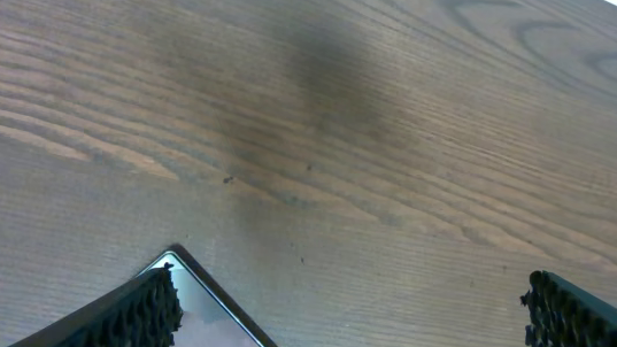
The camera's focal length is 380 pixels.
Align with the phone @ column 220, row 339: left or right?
Left

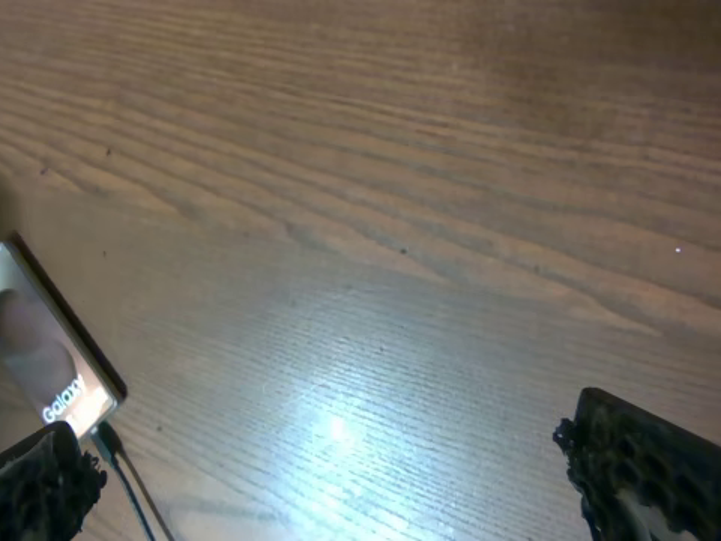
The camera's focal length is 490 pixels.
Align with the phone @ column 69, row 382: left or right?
Left

